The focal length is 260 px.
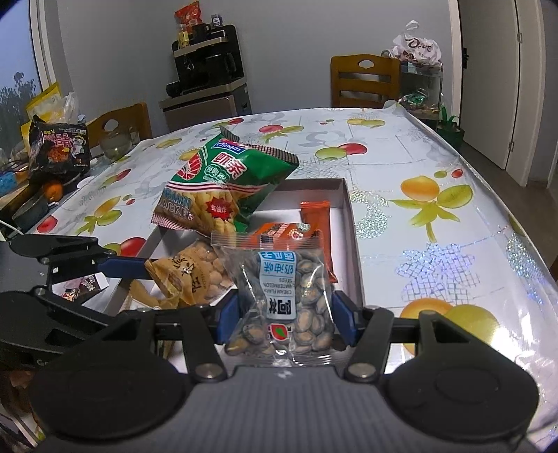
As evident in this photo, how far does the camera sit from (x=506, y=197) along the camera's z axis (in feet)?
4.58

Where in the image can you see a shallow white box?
(345, 209)

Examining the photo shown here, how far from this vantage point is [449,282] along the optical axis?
0.610 feet

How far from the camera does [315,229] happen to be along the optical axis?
239 millimetres

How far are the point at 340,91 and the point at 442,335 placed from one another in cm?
152.7

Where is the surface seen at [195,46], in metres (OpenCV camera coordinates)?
(-0.491, -1.025, 1.079)

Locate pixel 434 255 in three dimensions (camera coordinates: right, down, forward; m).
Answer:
(0.139, 0.020, 0.212)

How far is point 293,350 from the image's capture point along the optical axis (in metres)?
0.12

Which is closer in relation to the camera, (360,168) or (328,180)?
(328,180)

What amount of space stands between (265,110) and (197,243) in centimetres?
145.1

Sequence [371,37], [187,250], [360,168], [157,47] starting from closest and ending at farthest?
[187,250] → [360,168] → [371,37] → [157,47]

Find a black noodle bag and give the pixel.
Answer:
[59, 146]

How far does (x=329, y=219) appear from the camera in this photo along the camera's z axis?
0.26 meters

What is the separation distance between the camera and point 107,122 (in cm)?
78.3

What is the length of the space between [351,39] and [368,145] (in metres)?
1.18

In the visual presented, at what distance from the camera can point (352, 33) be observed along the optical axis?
42.80 inches

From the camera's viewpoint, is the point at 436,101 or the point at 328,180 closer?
the point at 328,180

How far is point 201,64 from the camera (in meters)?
1.17

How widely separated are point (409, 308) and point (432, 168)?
0.24m

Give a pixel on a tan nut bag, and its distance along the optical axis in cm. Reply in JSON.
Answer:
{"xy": [195, 275], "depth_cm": 18.9}

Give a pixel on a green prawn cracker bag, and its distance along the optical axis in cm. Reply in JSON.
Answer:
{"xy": [227, 188], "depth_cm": 21.8}
